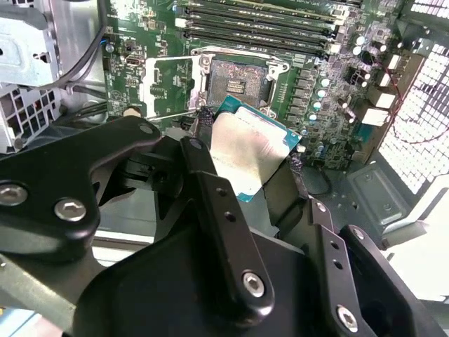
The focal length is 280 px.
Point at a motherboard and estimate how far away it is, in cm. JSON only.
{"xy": [304, 61], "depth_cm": 28.6}
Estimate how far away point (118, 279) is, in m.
0.056
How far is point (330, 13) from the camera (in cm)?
25.8
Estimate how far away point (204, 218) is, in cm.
7.7
